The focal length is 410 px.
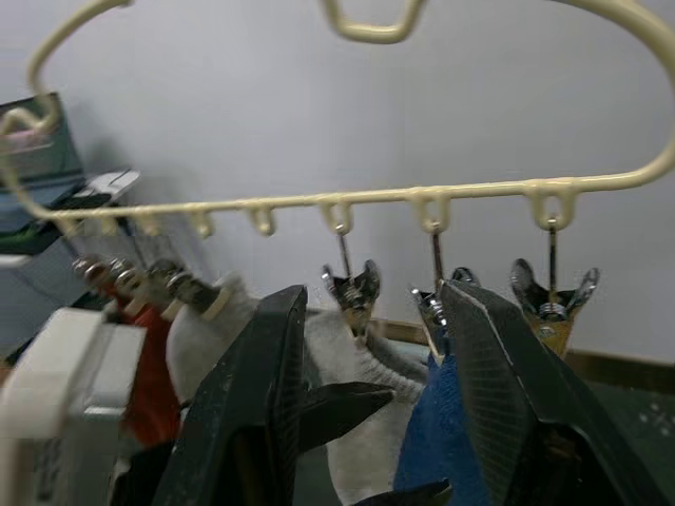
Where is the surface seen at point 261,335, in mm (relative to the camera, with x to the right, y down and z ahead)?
(-14, 16, 76)

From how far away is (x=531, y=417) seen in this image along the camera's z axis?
6.2 cm

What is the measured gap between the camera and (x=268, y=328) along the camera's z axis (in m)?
0.078

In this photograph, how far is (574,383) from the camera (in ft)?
0.214

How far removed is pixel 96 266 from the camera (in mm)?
265

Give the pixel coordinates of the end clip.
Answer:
[552, 302]

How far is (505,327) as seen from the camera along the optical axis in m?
0.076

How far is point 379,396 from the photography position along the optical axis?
196 mm

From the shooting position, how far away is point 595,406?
0.062 meters

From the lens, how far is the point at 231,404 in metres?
0.065
